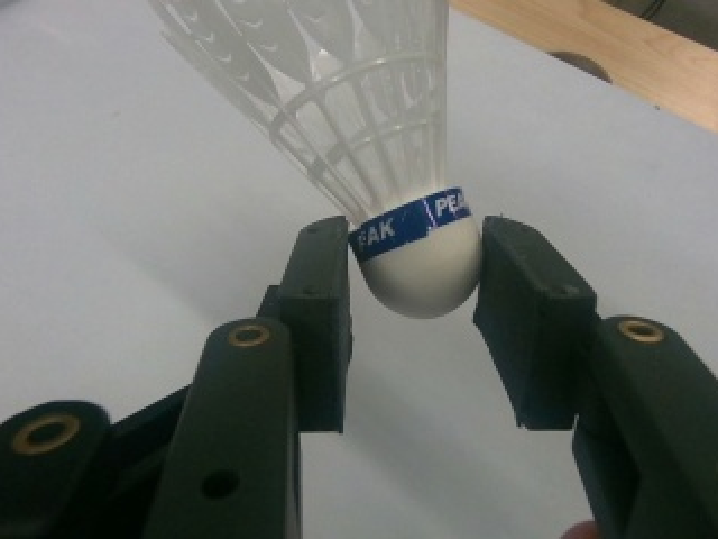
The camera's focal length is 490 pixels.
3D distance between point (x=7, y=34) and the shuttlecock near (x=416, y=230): 0.275 m.
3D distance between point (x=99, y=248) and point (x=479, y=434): 0.164 m.
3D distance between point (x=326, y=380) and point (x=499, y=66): 0.234 m.
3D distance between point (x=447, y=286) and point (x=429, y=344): 0.089 m.
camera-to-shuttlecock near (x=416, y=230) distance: 0.097 m.
